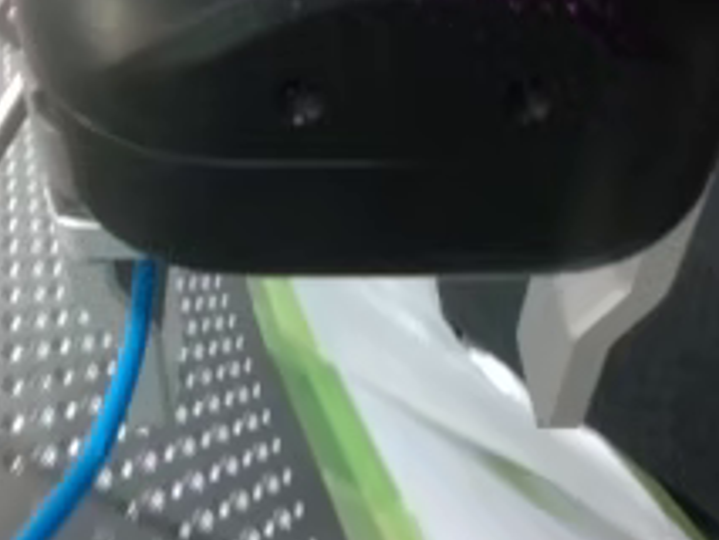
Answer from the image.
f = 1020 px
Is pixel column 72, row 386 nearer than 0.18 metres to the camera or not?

No

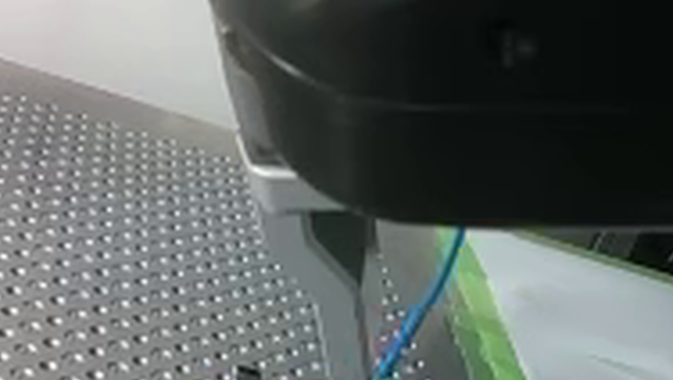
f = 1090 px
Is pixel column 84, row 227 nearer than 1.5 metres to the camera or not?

Yes

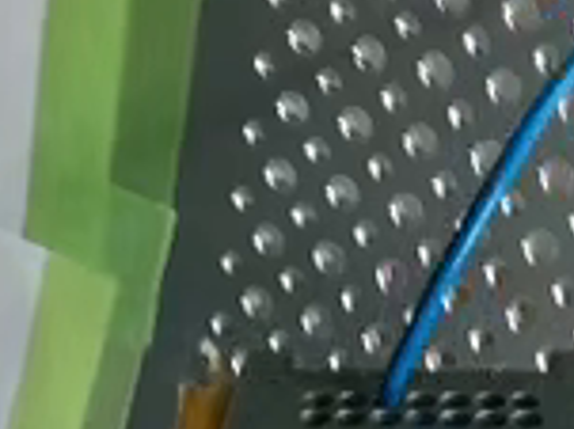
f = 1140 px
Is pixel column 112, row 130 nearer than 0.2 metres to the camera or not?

No

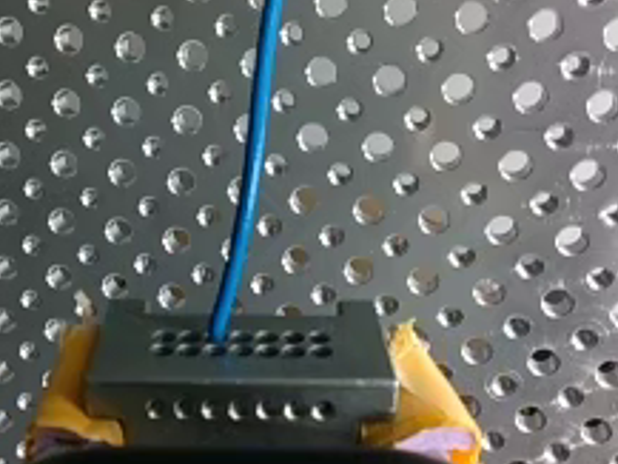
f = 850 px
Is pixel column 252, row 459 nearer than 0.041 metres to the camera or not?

No

